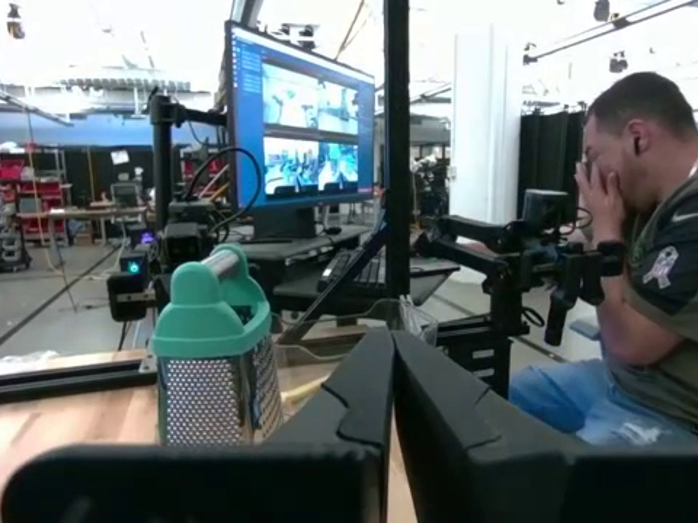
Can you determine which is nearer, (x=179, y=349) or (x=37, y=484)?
(x=37, y=484)

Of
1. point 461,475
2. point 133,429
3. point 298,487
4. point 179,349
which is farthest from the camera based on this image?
point 133,429

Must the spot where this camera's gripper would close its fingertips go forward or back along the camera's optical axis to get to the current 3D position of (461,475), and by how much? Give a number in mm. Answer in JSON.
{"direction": "back", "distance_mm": 49}

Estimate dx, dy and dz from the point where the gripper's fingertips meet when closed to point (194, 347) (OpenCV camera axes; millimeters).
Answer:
(-118, 40, 218)

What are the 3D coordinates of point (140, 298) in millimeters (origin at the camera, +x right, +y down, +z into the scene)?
(-264, 47, 592)

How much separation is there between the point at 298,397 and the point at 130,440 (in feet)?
0.625

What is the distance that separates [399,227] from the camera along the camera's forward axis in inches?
32.44

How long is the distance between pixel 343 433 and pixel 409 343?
38 millimetres

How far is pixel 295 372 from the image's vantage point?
62.0cm

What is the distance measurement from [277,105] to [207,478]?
1161mm

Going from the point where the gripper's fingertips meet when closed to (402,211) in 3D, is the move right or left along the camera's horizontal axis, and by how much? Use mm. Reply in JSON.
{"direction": "right", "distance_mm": 82}

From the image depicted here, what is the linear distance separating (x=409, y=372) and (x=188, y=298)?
11.12 inches

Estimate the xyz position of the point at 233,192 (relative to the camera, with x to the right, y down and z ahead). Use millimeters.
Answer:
(-245, -146, 997)

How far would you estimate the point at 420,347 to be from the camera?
9.3 cm

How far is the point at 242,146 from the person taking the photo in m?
1.023

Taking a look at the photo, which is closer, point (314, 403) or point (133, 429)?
point (314, 403)

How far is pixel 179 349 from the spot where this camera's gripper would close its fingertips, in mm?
255

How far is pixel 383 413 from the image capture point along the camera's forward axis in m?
0.067

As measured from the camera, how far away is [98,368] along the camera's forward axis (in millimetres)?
647

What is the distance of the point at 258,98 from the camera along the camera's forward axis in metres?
1.062

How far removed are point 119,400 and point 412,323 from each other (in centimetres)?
41.6

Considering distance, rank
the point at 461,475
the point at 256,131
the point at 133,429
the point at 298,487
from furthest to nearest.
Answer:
the point at 256,131 > the point at 133,429 > the point at 461,475 > the point at 298,487

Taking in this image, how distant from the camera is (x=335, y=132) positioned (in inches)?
52.60

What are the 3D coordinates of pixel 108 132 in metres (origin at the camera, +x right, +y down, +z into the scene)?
(-2.331, -1.246, 4.534)

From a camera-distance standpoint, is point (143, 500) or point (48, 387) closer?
point (143, 500)

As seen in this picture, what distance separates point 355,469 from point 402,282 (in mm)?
807

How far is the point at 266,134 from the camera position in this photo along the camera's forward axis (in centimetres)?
109.3
